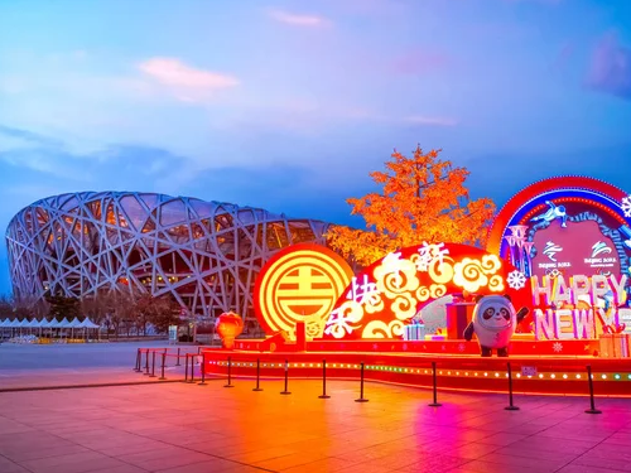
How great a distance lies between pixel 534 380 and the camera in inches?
514

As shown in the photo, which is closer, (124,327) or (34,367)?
(34,367)

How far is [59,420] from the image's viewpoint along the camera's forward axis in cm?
1034

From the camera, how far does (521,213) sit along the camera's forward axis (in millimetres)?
18985

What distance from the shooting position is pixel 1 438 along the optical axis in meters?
8.74

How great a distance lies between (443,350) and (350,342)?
3355mm

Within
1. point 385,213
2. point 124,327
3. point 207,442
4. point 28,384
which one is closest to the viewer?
point 207,442

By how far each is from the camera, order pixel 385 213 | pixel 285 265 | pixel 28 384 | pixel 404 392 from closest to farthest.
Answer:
1. pixel 404 392
2. pixel 28 384
3. pixel 285 265
4. pixel 385 213

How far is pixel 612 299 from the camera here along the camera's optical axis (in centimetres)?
1660

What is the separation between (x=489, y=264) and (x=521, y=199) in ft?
9.96

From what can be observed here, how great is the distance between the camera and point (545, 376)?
12941mm

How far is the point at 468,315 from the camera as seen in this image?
1700 cm

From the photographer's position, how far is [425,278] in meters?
18.1

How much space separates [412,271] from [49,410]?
11.3 metres

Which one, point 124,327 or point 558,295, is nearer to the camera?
point 558,295

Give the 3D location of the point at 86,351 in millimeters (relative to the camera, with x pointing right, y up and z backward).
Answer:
(-15917, -7989, -38060)

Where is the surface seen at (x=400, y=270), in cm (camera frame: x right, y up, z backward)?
(289, -116, -1835)

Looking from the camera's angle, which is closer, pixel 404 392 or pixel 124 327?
pixel 404 392

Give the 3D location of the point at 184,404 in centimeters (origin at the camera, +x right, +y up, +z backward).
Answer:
(-297, -382, -1242)

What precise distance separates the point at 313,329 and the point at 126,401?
26.8 feet

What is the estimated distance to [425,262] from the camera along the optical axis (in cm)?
1807

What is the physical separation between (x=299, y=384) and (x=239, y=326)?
507 centimetres

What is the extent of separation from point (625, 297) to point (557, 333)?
3.54 metres
